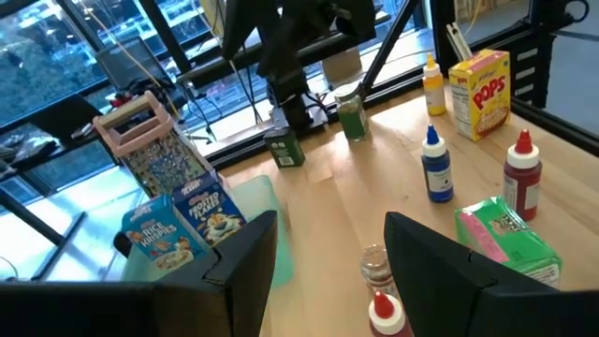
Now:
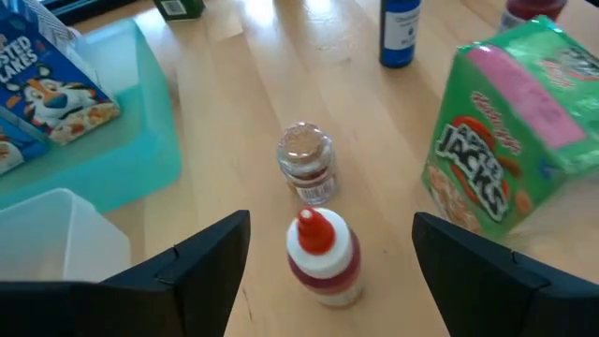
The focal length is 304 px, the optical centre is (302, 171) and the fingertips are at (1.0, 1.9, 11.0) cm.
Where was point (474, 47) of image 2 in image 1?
[462, 211]
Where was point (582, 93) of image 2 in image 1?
[508, 238]
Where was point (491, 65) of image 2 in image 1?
[469, 222]
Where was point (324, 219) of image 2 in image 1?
[388, 299]
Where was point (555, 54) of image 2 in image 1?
[499, 218]
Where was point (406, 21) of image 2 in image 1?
[441, 176]
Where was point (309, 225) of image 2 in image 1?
[379, 299]
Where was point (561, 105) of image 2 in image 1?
[498, 244]
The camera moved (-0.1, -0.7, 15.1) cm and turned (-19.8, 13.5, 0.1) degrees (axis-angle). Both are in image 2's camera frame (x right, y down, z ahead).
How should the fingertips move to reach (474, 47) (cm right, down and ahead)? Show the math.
In image 1: (462, 211)
Lens distortion: small
Without the rotation = (462, 211) rotated by (19.8, -13.5, -0.1) degrees = (380, 105)
Shift in x = 380 - 474 = -94 px
Pixels from centre = 380 - 302 = 78 px
Depth = (focal length * move right - pixels from centre * move ahead) / shift = (304 * (-0.1) - 78 * 15.1) / (-94) = (-30.4 - 1177.8) / (-94) = -1208.2 / (-94) = 12.9 cm
Right of the camera = (x - centre x) * depth / focal length = (474 - 302) * 12.9 / 304 = 7.3 cm
Down from the camera = (y - centre y) * depth / focal length = (47 - 171) * 12.9 / 304 = -5.3 cm
From the fingertips = (right, down, depth) - fingertips = (7.3, -5.3, 12.9) - (1.0, 1.9, 11.0) = (6.3, -7.2, 1.9) cm
If I closed now, would that point be between the fingertips? no
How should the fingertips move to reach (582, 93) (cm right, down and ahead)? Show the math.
In image 1: (508, 238)
Lens distortion: small
Without the rotation = (508, 238) rotated by (19.8, -13.5, -0.1) degrees = (414, 129)
Shift in x = 414 - 582 = -168 px
Pixels from centre = 414 - 302 = 112 px
Depth = (focal length * move right - pixels from centre * move ahead) / shift = (304 * (-0.1) - 112 * 15.1) / (-168) = (-30.4 - 1691.2) / (-168) = -1721.6 / (-168) = 10.2 cm
Right of the camera = (x - centre x) * depth / focal length = (582 - 302) * 10.2 / 304 = 9.4 cm
Down from the camera = (y - centre y) * depth / focal length = (93 - 171) * 10.2 / 304 = -2.6 cm
From the fingertips = (right, down, depth) - fingertips = (9.4, -2.6, 10.2) - (1.0, 1.9, 11.0) = (8.4, -4.5, -0.8) cm
If I closed now, would that point be between the fingertips? no
